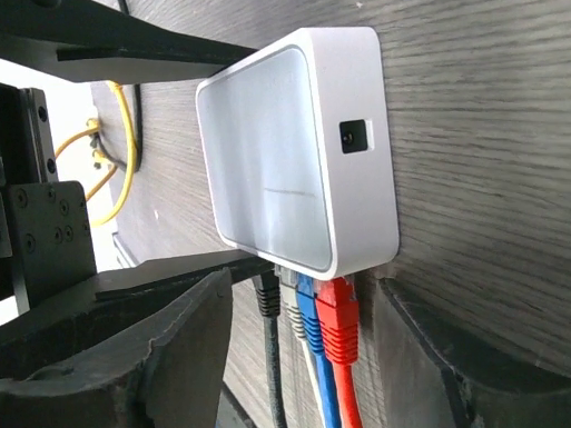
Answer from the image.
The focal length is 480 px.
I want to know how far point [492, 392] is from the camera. 5.2 cm
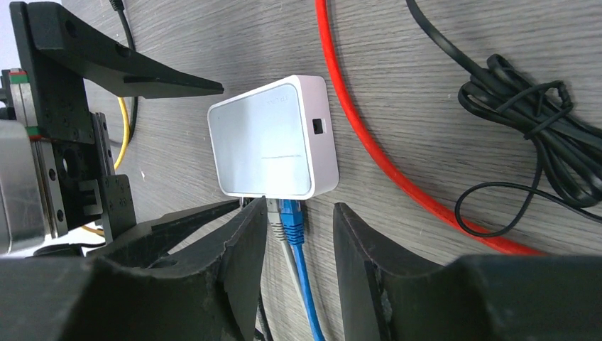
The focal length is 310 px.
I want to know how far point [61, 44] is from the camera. 13.5 cm
